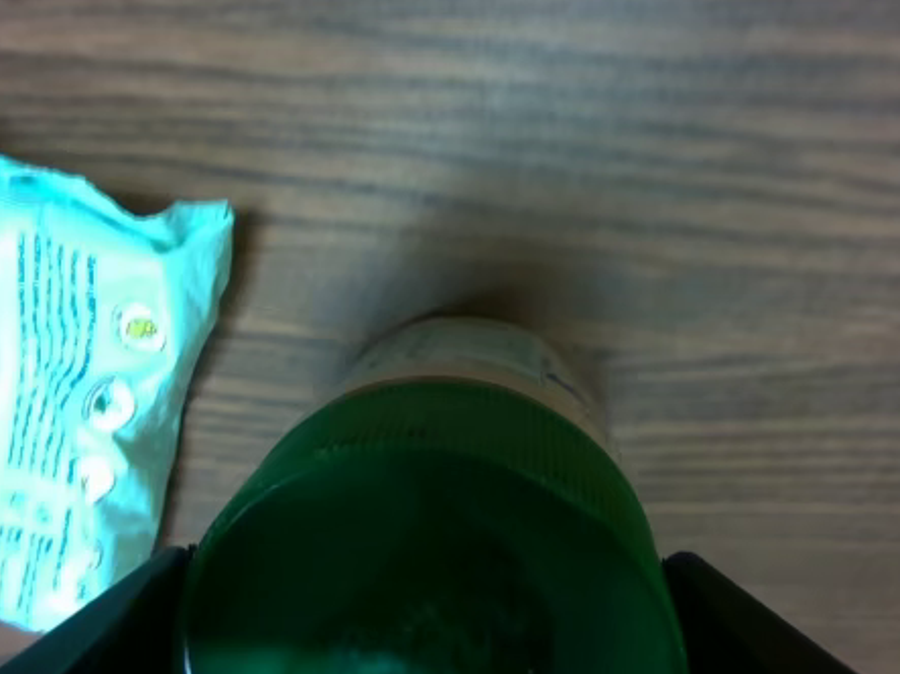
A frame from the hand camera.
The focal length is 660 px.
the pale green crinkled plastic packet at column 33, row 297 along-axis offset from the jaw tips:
0.06 metres
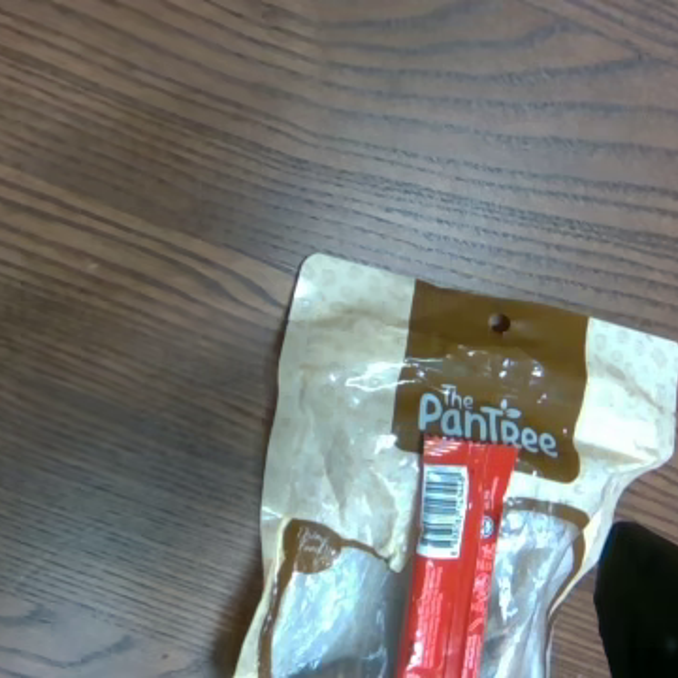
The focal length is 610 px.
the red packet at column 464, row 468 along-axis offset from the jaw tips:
0.10 metres
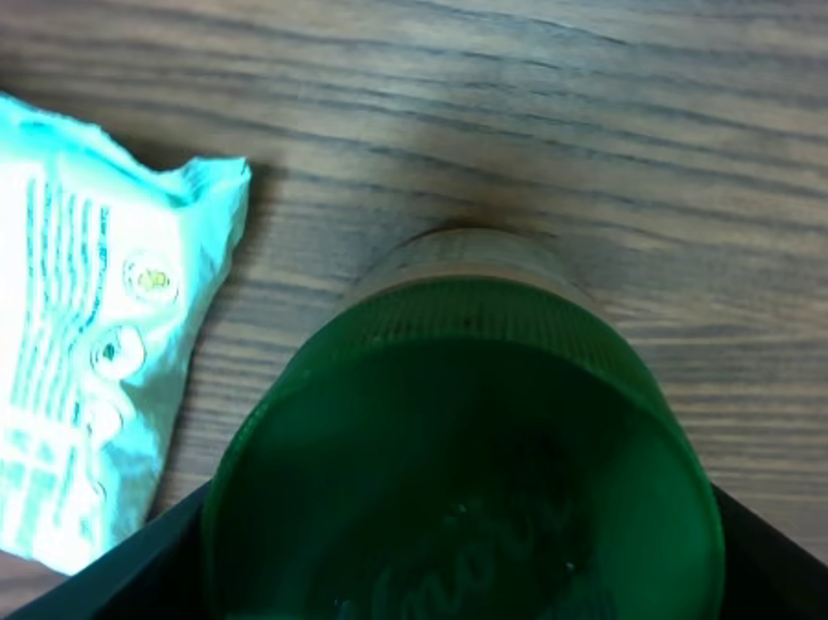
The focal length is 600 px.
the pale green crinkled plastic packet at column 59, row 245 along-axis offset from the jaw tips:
0.04 metres
